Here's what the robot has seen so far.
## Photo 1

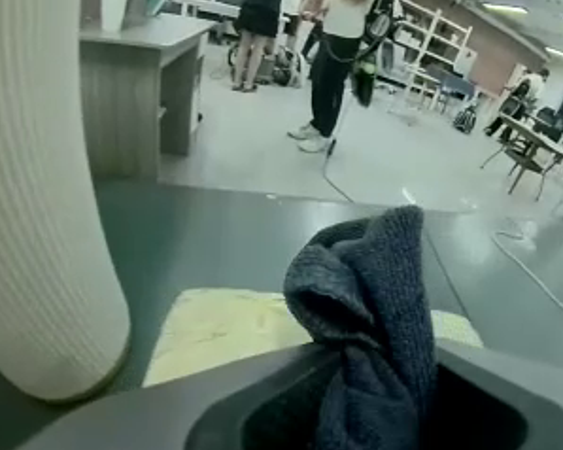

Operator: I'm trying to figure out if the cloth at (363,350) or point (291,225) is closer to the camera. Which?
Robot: the cloth at (363,350)
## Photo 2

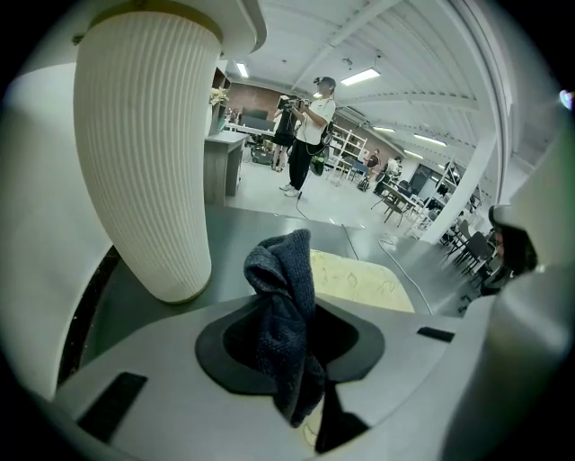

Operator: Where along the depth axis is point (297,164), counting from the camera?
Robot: 186.0 cm
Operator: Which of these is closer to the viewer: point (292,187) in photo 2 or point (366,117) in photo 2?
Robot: point (292,187) in photo 2
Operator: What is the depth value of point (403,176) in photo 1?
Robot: 207.5 cm
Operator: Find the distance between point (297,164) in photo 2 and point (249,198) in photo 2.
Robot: 86.4 cm
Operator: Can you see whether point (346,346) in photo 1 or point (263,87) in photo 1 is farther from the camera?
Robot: point (263,87) in photo 1
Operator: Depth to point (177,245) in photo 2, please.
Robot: 27.2 cm
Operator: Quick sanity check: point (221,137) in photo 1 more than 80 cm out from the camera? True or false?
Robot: true
